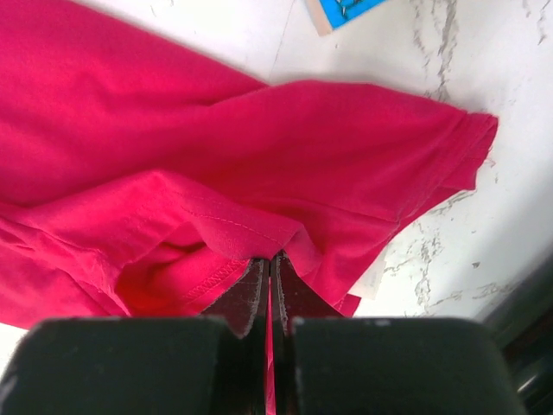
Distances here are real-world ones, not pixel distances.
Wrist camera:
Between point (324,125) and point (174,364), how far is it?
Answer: Approx. 161 mm
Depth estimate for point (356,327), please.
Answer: Approx. 34 mm
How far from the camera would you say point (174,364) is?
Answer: Approx. 31 mm
